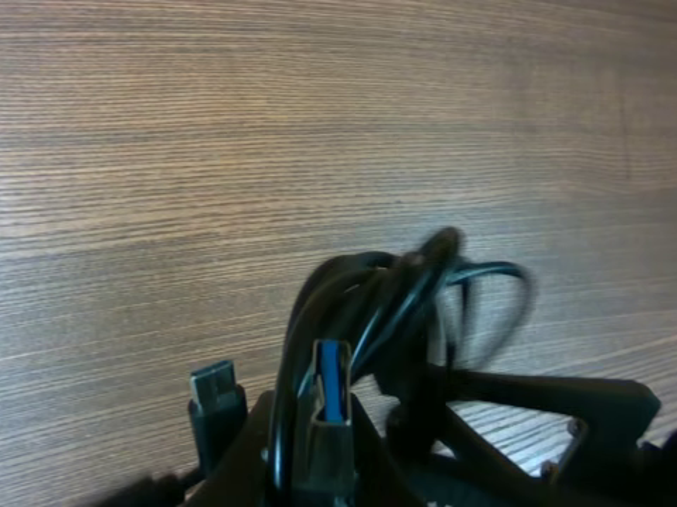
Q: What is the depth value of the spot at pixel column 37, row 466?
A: 202 mm.
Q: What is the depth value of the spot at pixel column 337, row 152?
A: 274 mm.
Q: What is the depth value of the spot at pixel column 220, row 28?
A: 251 mm.
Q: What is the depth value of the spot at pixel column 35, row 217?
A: 209 mm.
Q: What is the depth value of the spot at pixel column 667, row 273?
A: 383 mm.
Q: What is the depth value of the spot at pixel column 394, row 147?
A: 290 mm.
